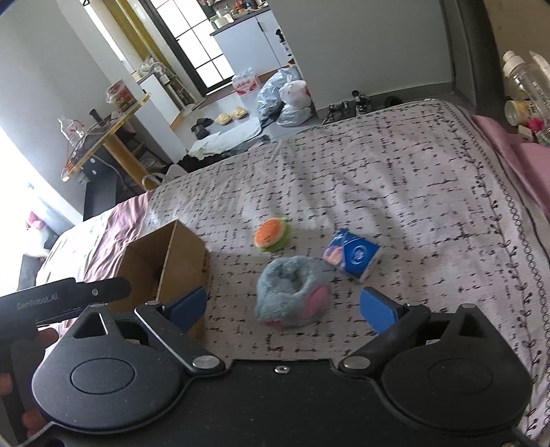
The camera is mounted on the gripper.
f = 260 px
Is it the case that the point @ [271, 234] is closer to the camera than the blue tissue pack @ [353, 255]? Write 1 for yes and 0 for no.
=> 0
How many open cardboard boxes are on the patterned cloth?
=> There is one open cardboard box on the cloth.
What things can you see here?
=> I can see an open cardboard box, a grey bundle with a pink patch, a blue and white packet, a small orange and green item, a patterned cloth and some plastic bags.
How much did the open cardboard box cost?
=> I can't tell the price of the cardboard box from a photo.
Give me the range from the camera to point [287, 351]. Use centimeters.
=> Maybe 28.2 centimeters.
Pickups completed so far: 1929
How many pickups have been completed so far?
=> 1929 pickups
